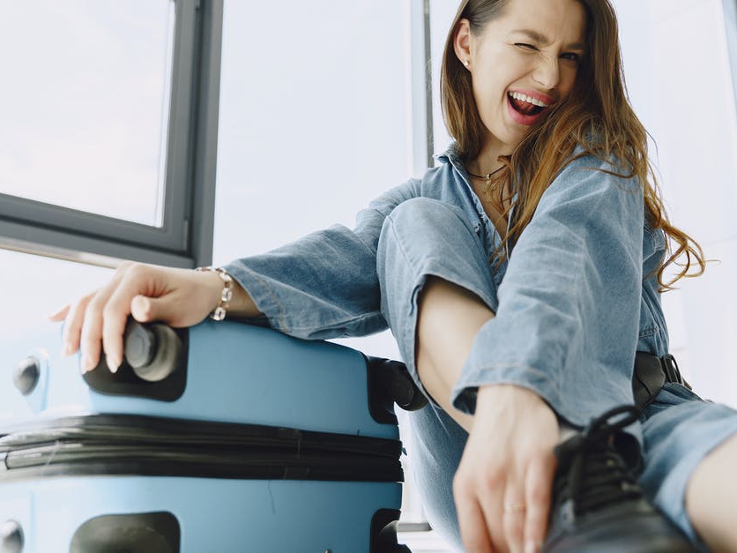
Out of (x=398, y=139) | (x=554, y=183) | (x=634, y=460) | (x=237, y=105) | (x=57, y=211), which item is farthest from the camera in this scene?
(x=398, y=139)

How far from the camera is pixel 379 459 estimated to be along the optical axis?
30.9 inches

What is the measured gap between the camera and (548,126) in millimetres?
902

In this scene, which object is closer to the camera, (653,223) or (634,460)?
(634,460)

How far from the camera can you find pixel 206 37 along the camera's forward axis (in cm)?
205

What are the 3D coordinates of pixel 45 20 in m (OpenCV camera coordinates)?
(-0.79, -0.63, 1.86)

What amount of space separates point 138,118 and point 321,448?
1480mm

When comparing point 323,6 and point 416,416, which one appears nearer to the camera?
point 416,416

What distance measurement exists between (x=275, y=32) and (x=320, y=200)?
1.74 ft

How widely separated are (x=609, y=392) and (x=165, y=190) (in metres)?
1.56

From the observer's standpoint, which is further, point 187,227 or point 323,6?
point 323,6

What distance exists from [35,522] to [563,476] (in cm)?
42

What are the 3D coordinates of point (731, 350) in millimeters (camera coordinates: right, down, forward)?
(1039, 212, 2162)

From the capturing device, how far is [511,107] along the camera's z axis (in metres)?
1.00

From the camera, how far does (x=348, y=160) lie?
2362mm

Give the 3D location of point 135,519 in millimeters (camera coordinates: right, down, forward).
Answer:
(-183, 190, 593)

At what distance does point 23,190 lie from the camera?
171 centimetres

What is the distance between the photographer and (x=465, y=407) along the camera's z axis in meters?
0.54

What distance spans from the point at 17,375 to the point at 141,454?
0.15m

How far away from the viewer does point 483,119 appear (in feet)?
3.47

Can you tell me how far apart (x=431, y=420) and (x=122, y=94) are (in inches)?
58.2

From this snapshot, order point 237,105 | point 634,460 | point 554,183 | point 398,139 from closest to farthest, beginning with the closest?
point 634,460 → point 554,183 → point 237,105 → point 398,139

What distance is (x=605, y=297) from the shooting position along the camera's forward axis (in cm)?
62
